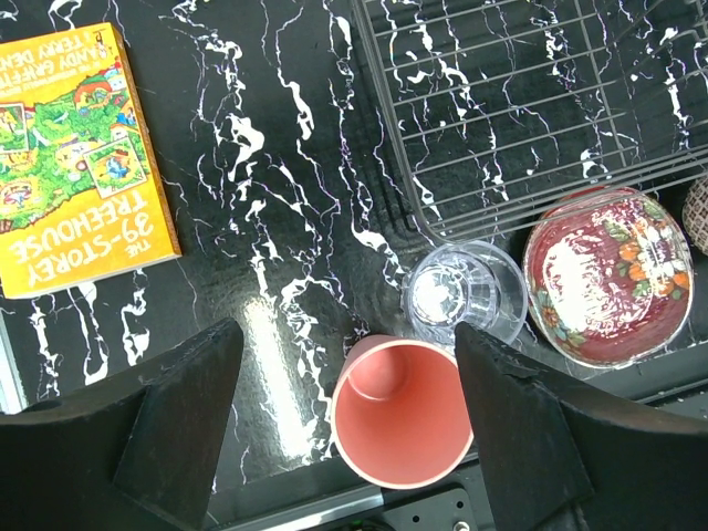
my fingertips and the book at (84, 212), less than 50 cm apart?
yes
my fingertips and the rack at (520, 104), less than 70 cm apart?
yes
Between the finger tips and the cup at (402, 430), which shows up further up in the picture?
the finger tips
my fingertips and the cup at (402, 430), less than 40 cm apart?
yes
